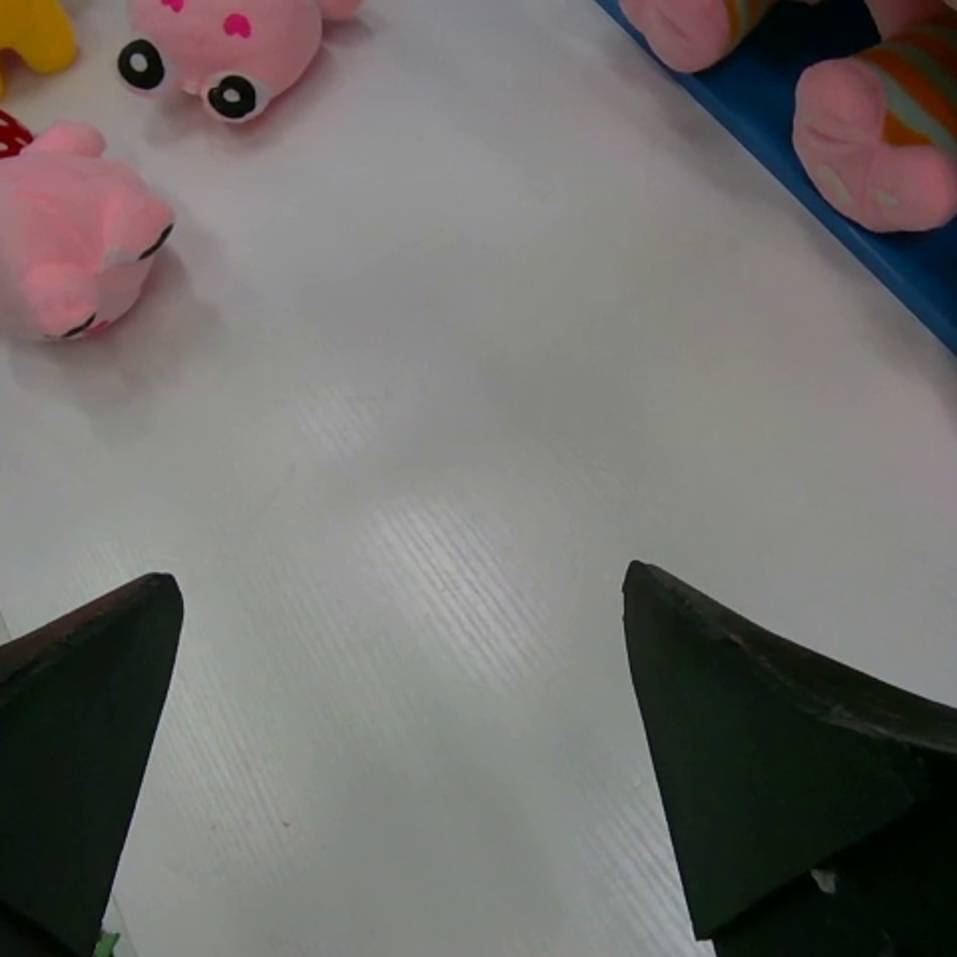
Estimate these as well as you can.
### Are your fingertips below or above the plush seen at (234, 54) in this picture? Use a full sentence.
The fingertips appear below the plush seen at (234, 54) in the picture.

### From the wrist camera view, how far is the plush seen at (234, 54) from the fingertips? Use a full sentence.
From the fingertips, the distance to the plush seen at (234, 54) comes to 16.9 inches.

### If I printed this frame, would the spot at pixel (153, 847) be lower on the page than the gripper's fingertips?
Yes.

